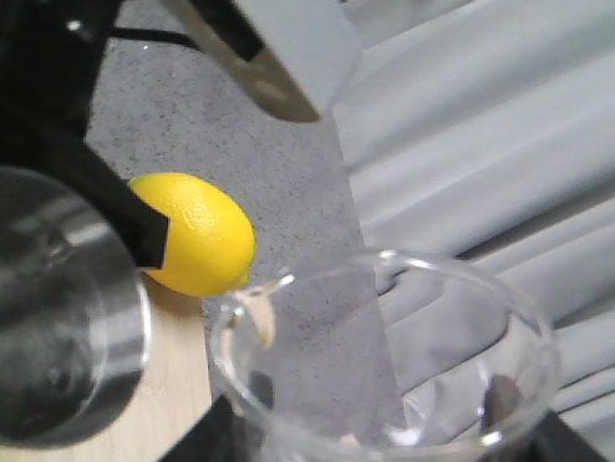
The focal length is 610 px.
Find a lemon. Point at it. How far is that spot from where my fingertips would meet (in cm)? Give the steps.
Where the fingertips would meet: at (385, 421), depth ≈ 11.7 cm
Lemon: at (209, 250), depth ≈ 34.7 cm
Ahead = object depth - fingertip depth = 34.7 - 11.7 = 23.0 cm
Right of the fingertips ≈ -9.9 cm
Down from the fingertips ≈ -3.4 cm
Distance = sqrt(ahead^2 + right^2 + down^2) = sqrt(23.0^2 + (-9.9)^2 + (-3.4)^2) = 25.3 cm
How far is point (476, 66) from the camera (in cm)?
77.2
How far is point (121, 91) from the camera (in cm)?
46.4
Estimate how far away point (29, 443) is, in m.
0.09
